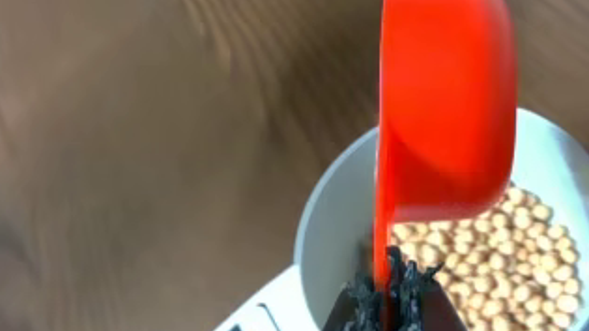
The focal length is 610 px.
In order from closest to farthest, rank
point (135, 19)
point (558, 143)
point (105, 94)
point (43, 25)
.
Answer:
point (558, 143), point (105, 94), point (135, 19), point (43, 25)

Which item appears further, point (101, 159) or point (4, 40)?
point (4, 40)

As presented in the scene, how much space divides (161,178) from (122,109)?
99 mm

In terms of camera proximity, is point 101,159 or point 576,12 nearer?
point 576,12

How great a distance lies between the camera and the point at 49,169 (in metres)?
0.506

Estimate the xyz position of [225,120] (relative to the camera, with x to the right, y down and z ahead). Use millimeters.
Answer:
(-48, -33, 448)

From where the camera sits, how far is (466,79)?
10.3cm

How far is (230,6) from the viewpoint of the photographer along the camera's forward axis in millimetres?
530

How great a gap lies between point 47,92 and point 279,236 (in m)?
0.319

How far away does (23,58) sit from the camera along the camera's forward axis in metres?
0.634

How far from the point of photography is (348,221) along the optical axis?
268 mm

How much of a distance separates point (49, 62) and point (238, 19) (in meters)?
0.209

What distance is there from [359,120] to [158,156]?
15.6 centimetres

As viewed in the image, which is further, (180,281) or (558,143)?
(180,281)

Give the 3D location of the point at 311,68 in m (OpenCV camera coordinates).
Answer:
(0.013, -0.071, 0.439)

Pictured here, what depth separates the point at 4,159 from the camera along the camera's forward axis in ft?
1.774

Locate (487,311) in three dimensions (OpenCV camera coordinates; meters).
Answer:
(0.076, 0.057, 0.235)

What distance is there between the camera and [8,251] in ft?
1.538

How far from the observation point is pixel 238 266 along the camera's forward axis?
14.44 inches

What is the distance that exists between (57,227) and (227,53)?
178 mm

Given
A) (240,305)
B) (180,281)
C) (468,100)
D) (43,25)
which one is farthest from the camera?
(43,25)

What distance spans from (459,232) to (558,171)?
0.167 feet

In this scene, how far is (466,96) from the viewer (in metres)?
0.102
